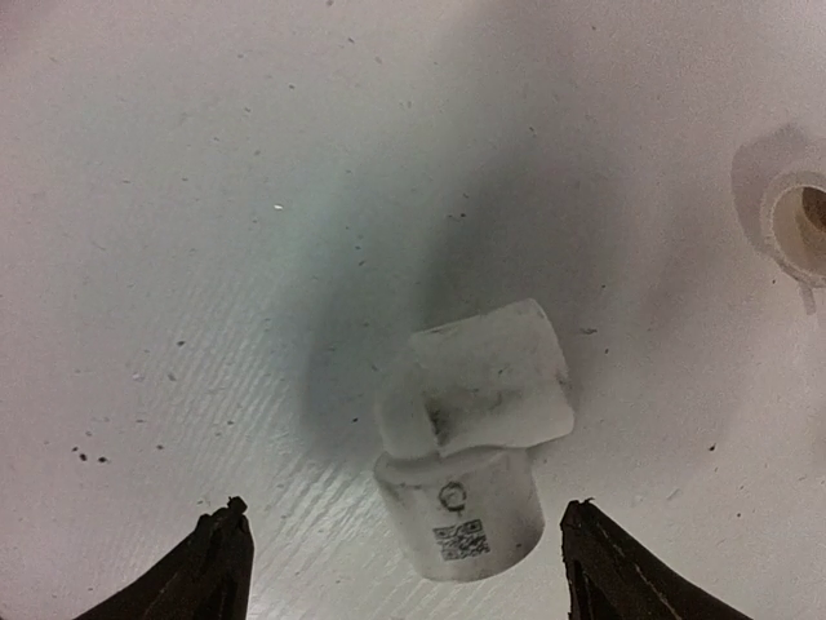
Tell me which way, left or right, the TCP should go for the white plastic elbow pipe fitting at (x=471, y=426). right
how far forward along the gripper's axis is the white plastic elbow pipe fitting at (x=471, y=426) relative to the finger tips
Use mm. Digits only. 17
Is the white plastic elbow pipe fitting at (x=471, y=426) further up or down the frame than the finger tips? up
